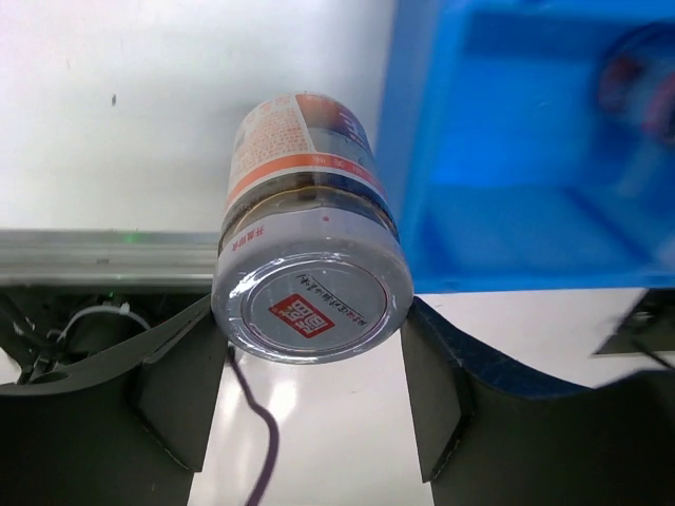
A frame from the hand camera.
Test: the silver lid located at (x=312, y=284) width greater than 0.02m? Return a boolean. true
How far are the blue bin located at (x=521, y=190) and the silver lid located at (x=312, y=284) from each other? (in m) 0.269
